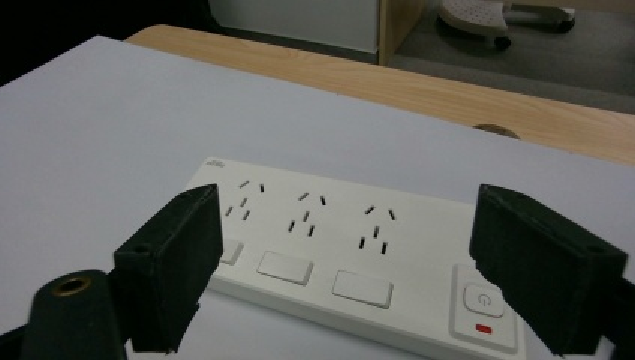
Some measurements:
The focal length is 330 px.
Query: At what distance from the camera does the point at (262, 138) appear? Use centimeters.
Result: Around 29.0 centimeters.
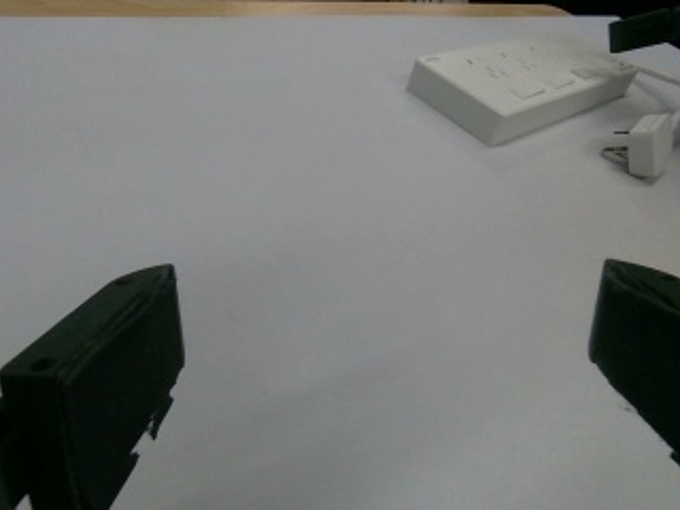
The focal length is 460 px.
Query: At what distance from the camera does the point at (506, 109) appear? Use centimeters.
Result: Around 30.8 centimeters.
